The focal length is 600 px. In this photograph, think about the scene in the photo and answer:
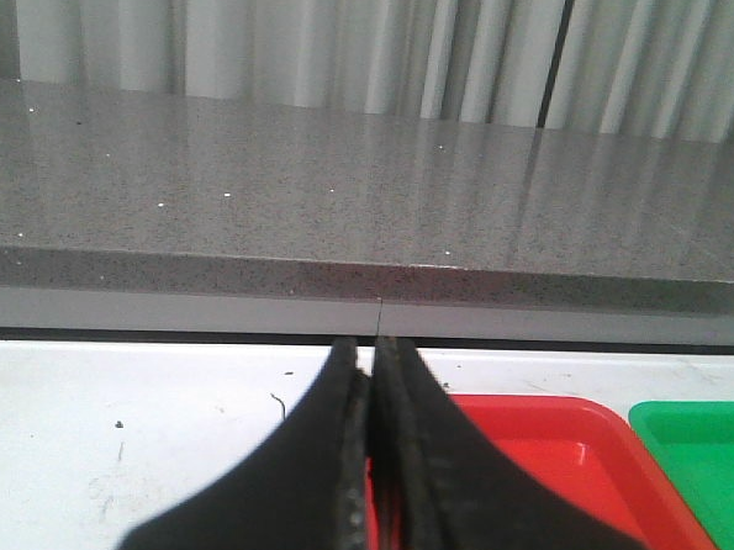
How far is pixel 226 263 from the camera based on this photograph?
55.7 centimetres

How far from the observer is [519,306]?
61.1cm

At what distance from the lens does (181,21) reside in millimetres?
1040

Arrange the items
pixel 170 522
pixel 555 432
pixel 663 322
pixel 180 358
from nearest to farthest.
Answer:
pixel 170 522 → pixel 555 432 → pixel 180 358 → pixel 663 322

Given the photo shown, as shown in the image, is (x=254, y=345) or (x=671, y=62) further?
(x=671, y=62)

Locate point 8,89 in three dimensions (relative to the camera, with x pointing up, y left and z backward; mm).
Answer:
(306, 591, -1000)

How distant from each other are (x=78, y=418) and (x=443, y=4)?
33.34 inches

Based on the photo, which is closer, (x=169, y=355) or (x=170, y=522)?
(x=170, y=522)

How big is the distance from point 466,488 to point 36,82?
1.206 meters

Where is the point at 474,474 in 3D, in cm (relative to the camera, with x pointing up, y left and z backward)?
(-2.4, -1.3, -7.5)

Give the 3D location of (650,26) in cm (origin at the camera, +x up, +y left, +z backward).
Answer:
(45.5, -52.0, -108.9)

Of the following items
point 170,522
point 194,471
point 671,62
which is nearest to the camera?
point 170,522

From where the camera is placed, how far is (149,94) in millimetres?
1068

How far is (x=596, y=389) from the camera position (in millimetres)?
591

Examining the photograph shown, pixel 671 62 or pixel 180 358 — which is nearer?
pixel 180 358

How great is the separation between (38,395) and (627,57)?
3.500ft

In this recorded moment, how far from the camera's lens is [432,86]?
3.517ft

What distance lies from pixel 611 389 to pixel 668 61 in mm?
800

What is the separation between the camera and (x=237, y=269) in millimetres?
562

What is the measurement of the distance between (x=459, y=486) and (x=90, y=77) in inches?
46.92

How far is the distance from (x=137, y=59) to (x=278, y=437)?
1117 mm

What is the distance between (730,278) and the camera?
62.4cm

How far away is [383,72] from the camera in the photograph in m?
1.051
